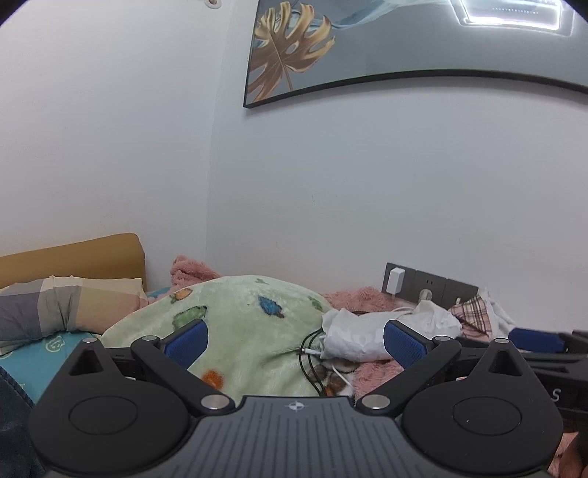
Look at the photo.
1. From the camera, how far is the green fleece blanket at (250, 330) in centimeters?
47.3 cm.
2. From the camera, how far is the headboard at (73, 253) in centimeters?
81.6 cm.
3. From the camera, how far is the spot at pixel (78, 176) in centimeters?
82.8 cm.
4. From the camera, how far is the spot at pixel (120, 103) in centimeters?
86.8 cm.
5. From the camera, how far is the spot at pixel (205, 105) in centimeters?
116.9 cm.
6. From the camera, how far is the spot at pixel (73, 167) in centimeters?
80.0 cm.
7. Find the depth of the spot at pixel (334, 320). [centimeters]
47.0 cm.
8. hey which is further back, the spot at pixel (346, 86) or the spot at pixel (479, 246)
The spot at pixel (346, 86).
